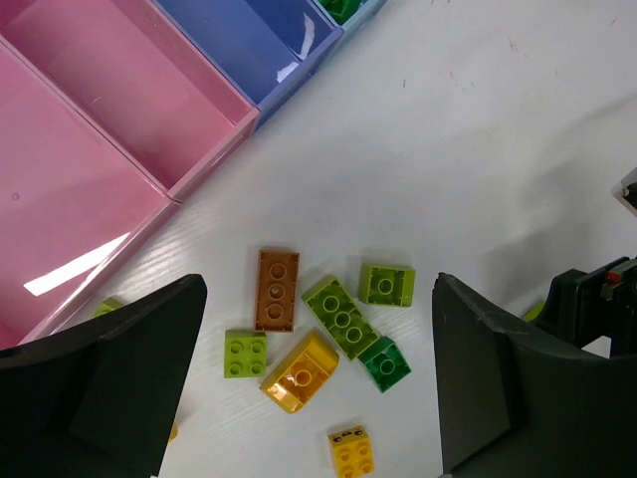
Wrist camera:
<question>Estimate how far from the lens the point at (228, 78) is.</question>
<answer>23.4 centimeters</answer>
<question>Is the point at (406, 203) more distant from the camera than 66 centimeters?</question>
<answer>No</answer>
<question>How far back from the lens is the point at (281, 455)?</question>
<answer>32.5 centimeters</answer>
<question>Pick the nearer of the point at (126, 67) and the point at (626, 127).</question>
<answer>The point at (126, 67)</answer>
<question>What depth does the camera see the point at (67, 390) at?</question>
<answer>7.7 centimeters</answer>
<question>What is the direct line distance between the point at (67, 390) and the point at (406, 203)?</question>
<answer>29.9 centimeters</answer>
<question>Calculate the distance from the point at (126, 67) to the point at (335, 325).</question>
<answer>24.7 centimeters</answer>
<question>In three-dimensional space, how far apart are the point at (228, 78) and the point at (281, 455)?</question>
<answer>29.3 centimeters</answer>
